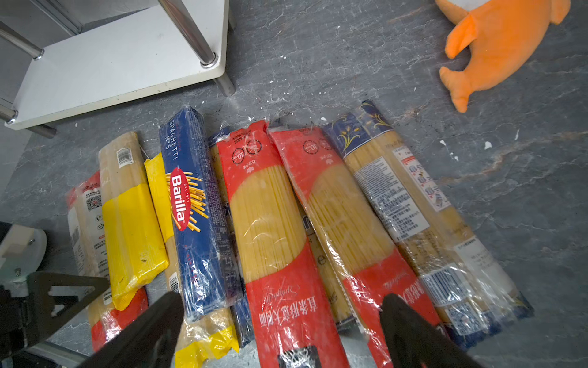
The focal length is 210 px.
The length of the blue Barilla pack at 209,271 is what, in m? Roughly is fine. 0.26 metres
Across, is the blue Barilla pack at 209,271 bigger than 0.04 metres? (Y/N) Y
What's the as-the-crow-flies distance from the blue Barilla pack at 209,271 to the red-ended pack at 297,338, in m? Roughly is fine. 0.11 metres
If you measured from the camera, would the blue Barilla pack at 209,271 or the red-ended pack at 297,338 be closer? The red-ended pack
